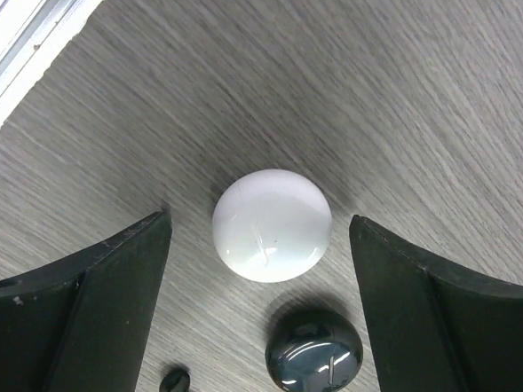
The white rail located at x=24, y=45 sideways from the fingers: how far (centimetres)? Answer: Left 8.1cm
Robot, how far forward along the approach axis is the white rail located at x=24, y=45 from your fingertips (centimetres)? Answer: 2.9cm
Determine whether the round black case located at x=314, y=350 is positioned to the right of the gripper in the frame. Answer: Yes
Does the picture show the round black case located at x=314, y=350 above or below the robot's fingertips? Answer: Below
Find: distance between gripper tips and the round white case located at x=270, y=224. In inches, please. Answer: 0.8in
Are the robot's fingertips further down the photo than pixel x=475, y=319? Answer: No
